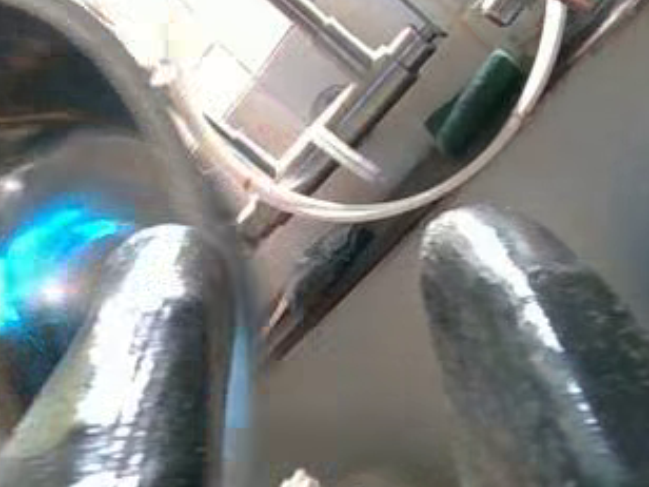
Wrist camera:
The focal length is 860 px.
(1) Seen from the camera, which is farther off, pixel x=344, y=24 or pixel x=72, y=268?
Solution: Pixel x=344, y=24
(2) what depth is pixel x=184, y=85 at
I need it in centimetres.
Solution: ~52 centimetres
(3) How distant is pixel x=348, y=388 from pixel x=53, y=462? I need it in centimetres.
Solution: ~51 centimetres
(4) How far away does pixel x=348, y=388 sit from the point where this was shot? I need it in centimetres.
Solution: ~56 centimetres
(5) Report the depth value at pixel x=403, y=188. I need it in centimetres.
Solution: ~51 centimetres
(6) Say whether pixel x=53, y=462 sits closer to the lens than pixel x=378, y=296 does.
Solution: Yes
